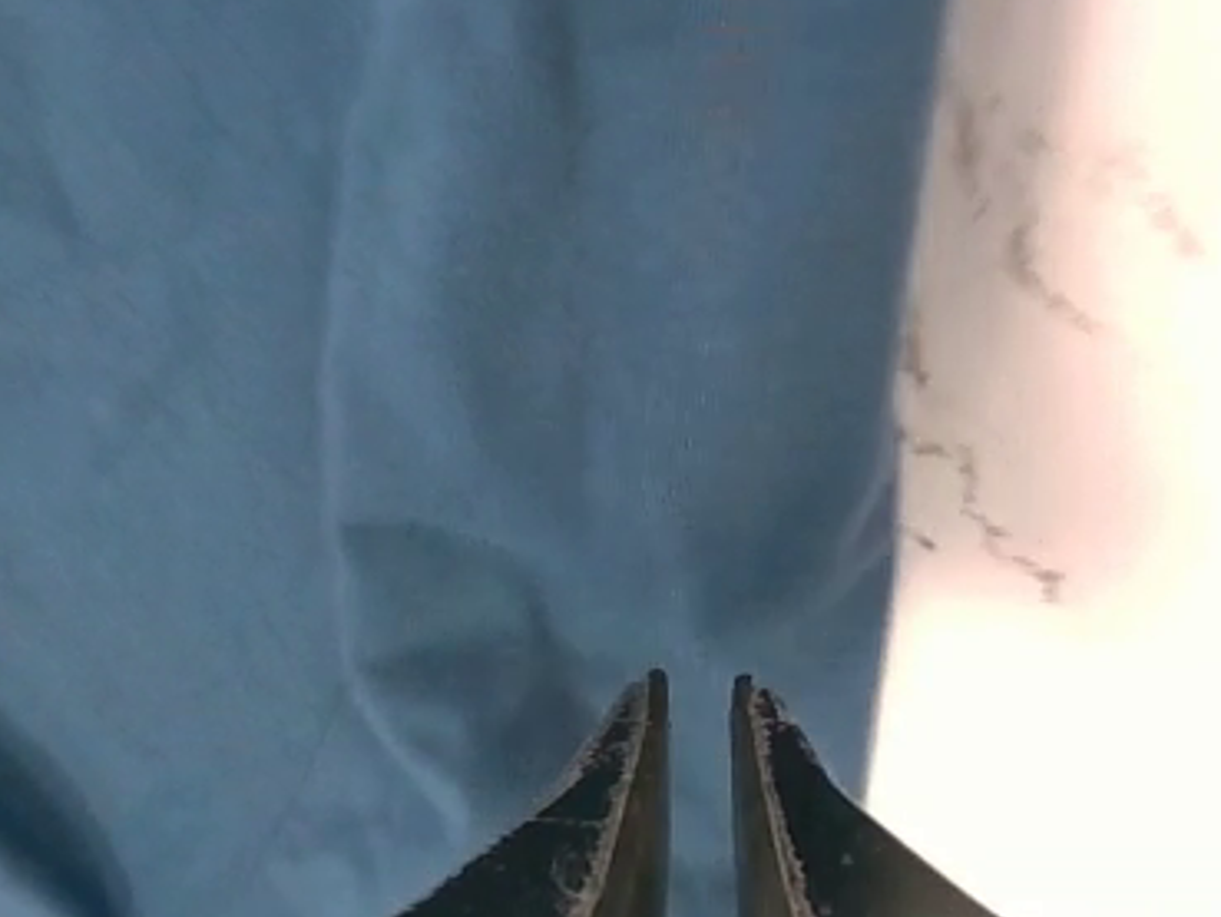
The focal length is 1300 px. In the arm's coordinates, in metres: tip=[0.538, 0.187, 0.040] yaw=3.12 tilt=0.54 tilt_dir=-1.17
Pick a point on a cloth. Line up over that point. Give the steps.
Cloth: pixel (292, 206)
Going straight down, the gripper lands at: (729, 650)
Error right in the picture ≈ -0.055 m
Error up in the picture ≈ 0.053 m
Picture right, in the arm's axes = (cos(yaw), sin(yaw)) = (cos(3.12), sin(3.12)) = (-1.000, 0.022)
Picture up, in the arm's axes = (-sin(yaw), cos(yaw)) = (-0.022, -1.000)
Move = error right × picture right + error up × picture up = -0.055 × (-1.000, 0.022) + 0.053 × (-0.022, -1.000) = (0.054, -0.054) m
Goal = tip + move = (0.538, 0.187) + (0.054, -0.054) = (0.592, 0.133) m
Distance to move = √(0.054² + (-0.054)²) = 0.076 m
Already lined up (within 0.02 m)? 0.076 ≥ 0.02, so no
